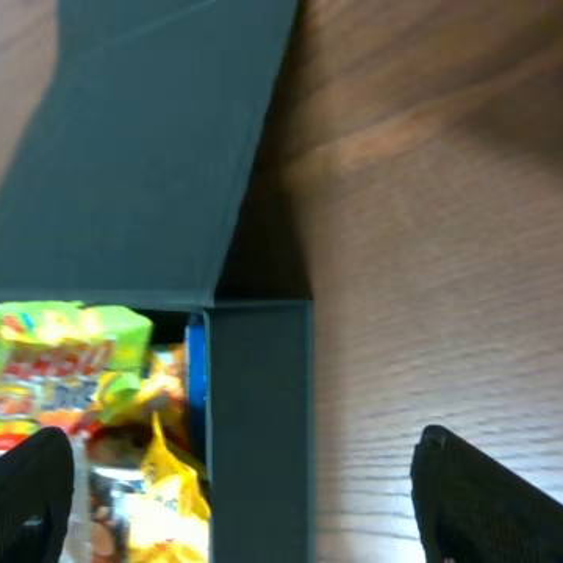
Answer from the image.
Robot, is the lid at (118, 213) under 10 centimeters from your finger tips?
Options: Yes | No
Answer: No
